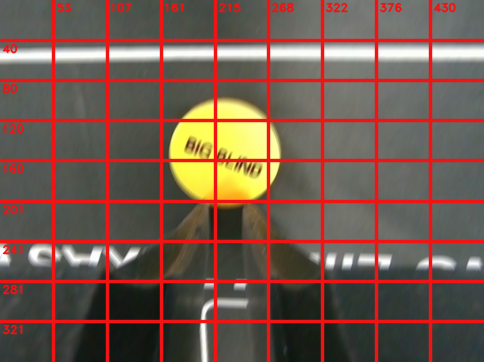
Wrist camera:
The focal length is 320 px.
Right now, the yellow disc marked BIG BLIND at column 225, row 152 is 3 centimeters from the gripper tips.
